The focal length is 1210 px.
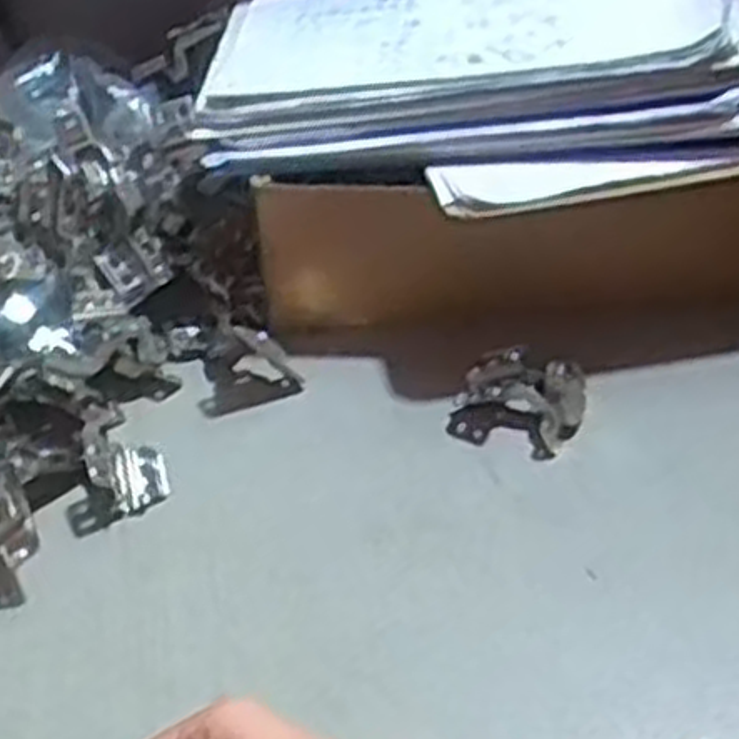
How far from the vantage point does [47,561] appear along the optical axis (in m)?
0.583

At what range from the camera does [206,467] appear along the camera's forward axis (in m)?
0.627

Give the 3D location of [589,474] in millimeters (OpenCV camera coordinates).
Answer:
(111, 53, 617)

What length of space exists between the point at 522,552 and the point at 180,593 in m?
0.163

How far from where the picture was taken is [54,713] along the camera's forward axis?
0.511 metres

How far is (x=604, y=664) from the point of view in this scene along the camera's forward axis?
52.5 cm

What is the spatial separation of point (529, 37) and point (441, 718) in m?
0.387

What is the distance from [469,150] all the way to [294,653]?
0.952ft

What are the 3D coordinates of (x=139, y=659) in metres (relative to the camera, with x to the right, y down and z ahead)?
(-0.103, 0.130, 0.532)

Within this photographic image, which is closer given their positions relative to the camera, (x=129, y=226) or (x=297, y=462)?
(x=297, y=462)

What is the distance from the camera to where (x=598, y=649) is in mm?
531

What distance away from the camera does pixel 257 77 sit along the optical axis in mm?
702

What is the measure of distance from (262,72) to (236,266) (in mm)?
120

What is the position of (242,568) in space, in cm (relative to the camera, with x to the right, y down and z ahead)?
(-6.1, 9.5, 57.4)

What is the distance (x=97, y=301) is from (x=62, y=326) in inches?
1.31

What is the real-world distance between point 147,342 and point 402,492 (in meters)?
0.192

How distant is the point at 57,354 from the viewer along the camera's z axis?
661 mm

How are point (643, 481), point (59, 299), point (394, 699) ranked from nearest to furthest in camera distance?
point (394, 699)
point (643, 481)
point (59, 299)

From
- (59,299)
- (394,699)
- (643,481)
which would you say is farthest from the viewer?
(59,299)

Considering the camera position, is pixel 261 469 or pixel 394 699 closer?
pixel 394 699

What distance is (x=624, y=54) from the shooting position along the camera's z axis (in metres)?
0.657

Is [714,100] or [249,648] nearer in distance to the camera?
[249,648]

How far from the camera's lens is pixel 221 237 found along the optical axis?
2.442 feet
